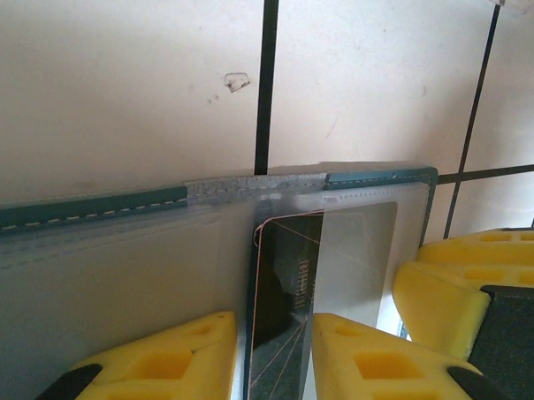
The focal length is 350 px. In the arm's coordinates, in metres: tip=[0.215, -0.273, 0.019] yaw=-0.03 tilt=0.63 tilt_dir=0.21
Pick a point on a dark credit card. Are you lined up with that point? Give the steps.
Dark credit card: pixel (283, 252)
Going straight down, the gripper lands at: (263, 320)
Offset right in the image ≈ 0.007 m
Offset up in the image ≈ 0.018 m
Image right, in the arm's axes = (cos(yaw), sin(yaw)) = (cos(-0.03), sin(-0.03)) = (1.000, -0.030)
Image up, in the arm's axes = (-sin(yaw), cos(yaw)) = (0.030, 1.000)
Move = offset right × image right + offset up × image up = 0.007 × (1.000, -0.030) + 0.018 × (0.030, 1.000) = (0.008, 0.018) m
New position = tip + move = (0.215, -0.273) + (0.008, 0.018) = (0.223, -0.255) m
Distance to move = √(0.008² + 0.018²) = 0.01970 m
Lined up (within 0.02 m)? 0.01970 < 0.02, so yes
